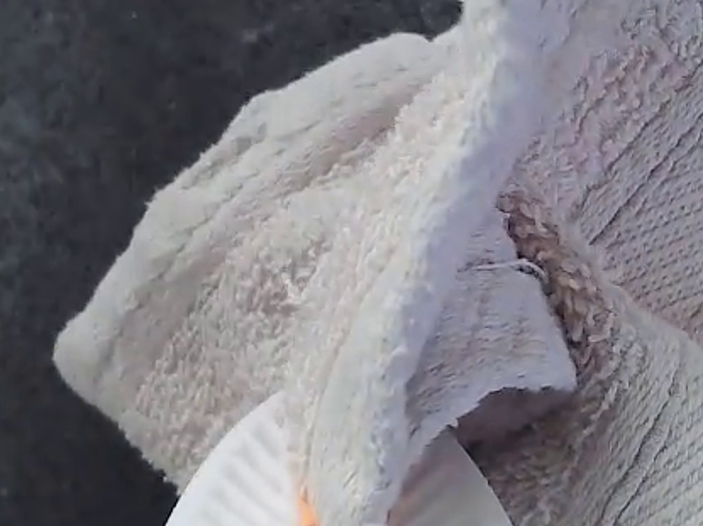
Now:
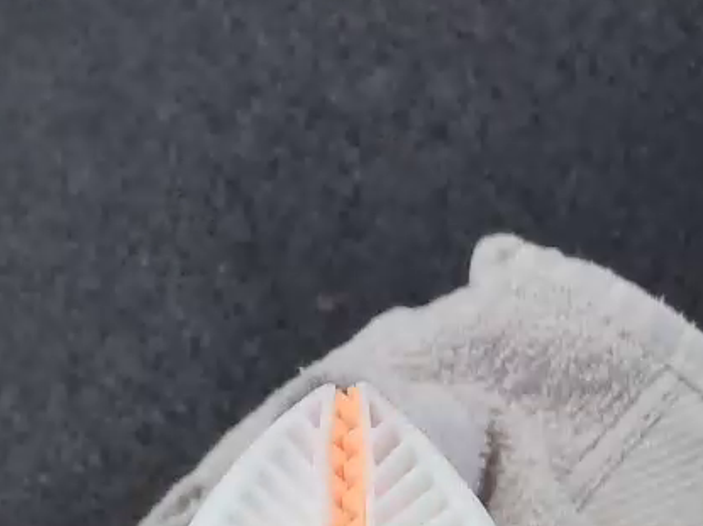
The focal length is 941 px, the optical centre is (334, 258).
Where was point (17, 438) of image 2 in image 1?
out of view
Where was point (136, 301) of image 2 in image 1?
[37, 58]
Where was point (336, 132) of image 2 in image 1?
out of view
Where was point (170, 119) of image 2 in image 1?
out of view
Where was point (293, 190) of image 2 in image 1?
out of view
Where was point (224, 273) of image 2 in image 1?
[135, 17]
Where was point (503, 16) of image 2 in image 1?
out of view
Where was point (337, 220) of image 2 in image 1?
out of view
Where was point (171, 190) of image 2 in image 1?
out of view
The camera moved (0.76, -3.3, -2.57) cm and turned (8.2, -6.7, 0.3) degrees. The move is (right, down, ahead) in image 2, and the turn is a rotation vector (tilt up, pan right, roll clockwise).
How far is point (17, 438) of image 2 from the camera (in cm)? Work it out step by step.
Same point in image 1: out of view, so can't triangulate
Estimated depth: about 28.7 cm
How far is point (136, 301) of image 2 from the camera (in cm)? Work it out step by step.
Same point in image 1: (37, 58)
Lens distortion: too large to triangulate
Estimated depth: about 28.3 cm
